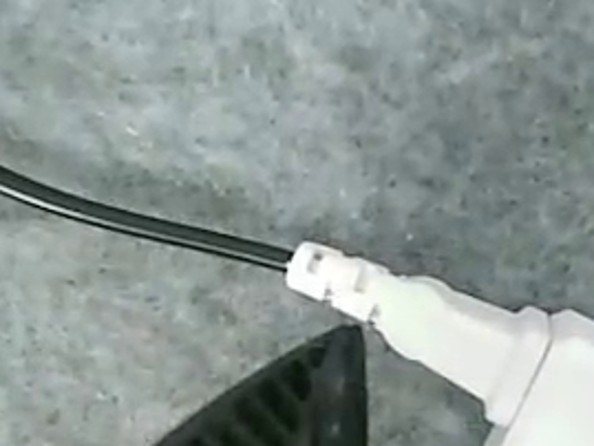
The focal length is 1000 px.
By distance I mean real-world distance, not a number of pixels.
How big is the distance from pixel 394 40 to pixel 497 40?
0.015m

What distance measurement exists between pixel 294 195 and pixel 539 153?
38 mm

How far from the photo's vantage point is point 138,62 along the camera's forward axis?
14.9 centimetres

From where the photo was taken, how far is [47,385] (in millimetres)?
162

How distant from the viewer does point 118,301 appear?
158 millimetres

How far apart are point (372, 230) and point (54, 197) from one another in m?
0.047

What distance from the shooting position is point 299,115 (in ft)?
0.489

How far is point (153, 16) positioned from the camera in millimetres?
147

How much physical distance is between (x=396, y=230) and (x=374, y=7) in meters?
0.034

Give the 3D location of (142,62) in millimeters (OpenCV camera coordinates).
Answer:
(-22, -23, 149)

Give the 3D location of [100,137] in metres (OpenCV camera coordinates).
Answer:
(-0.029, -0.013, 0.152)

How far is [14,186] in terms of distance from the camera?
0.152 m

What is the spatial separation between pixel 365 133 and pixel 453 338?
0.038m

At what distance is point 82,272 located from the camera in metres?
0.157

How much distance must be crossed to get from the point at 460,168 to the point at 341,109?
2.0 cm

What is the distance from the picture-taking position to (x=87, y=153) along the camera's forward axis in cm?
15.3

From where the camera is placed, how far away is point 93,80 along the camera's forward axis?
15.0cm

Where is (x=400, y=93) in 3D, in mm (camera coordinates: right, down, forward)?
(15, -19, 147)
